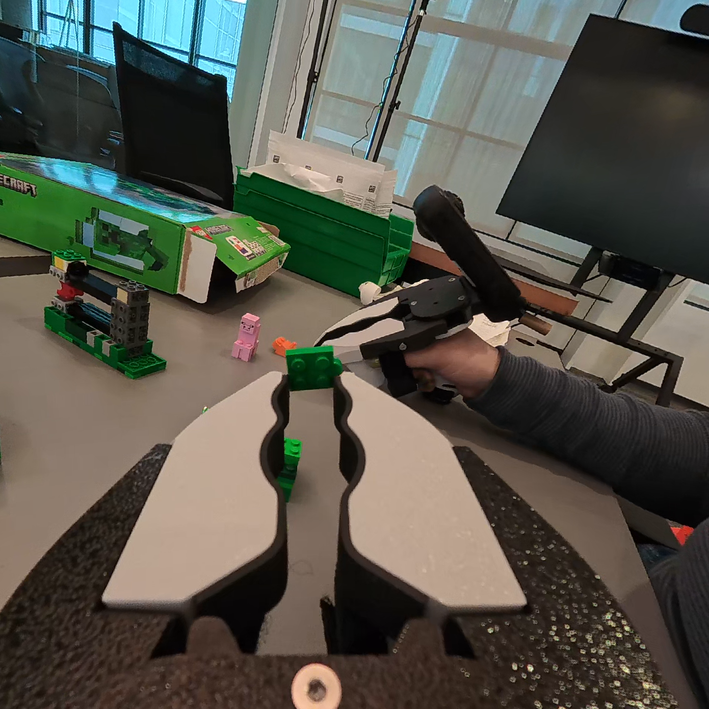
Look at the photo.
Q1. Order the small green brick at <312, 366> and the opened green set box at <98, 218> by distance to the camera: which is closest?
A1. It's the small green brick.

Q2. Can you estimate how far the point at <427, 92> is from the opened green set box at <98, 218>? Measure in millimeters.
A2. Around 4327 mm.

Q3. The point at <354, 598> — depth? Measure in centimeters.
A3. Around 7.0 cm.

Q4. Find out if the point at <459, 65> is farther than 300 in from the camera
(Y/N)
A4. N

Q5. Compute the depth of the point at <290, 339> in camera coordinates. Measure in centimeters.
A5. Approximately 45.0 cm.

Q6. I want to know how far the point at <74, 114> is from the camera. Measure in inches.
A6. The camera is 122.1 in from the point at <74, 114>.

